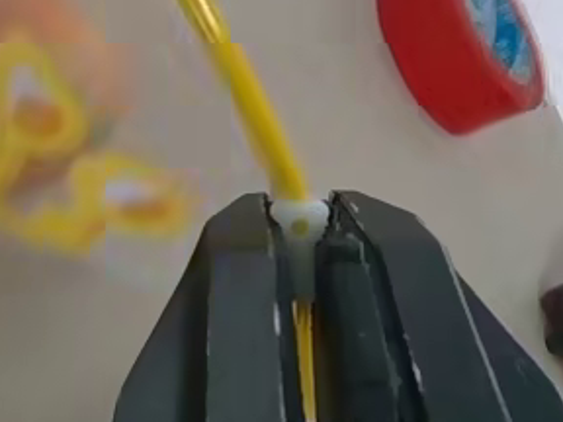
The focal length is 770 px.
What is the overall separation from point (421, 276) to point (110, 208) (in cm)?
17.8

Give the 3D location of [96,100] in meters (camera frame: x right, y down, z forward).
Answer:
(-0.061, -0.036, 0.247)

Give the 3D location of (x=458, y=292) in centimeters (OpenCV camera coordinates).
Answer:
(1.6, 0.7, 7.3)

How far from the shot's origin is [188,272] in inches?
3.03

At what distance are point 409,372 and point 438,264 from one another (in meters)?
0.014

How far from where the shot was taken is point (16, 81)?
0.224 m

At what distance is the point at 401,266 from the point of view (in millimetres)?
75

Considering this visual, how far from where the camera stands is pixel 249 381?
64 millimetres

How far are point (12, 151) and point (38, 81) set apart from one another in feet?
0.089

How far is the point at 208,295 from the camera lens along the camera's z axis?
72 millimetres

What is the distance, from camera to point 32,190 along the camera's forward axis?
218 millimetres

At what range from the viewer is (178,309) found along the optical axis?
72 millimetres

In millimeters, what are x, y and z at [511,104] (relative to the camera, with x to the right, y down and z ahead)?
(128, -60, 438)

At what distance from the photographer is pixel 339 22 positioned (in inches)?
16.18

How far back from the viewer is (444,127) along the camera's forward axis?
0.462 metres
